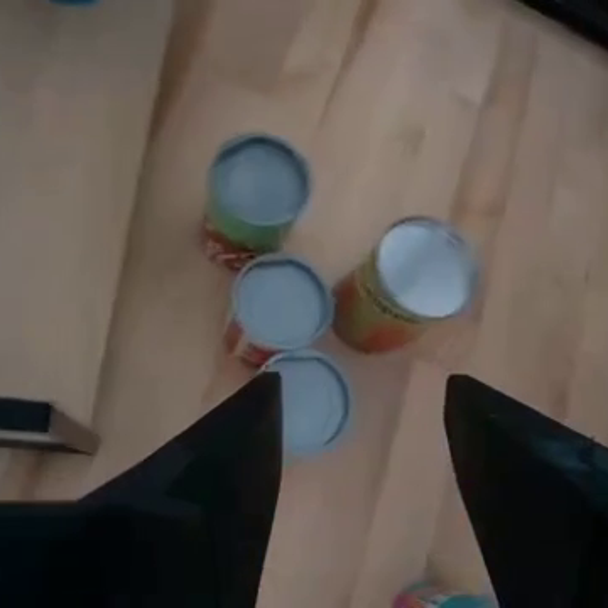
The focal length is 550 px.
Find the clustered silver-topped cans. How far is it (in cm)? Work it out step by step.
Location: (279, 304)
Edge pixels: (228, 324), (325, 284)
Apparent size = √((325 − 228)² + (324 − 284)²) = 105 px
Real size ≈ 6.8 cm
Distance from the camera = focal length × real size ÷ apparent size = 550 × 6.8 ÷ 105 = 35.6 cm
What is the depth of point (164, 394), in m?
0.361
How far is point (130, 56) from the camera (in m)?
0.380
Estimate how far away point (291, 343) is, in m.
0.339
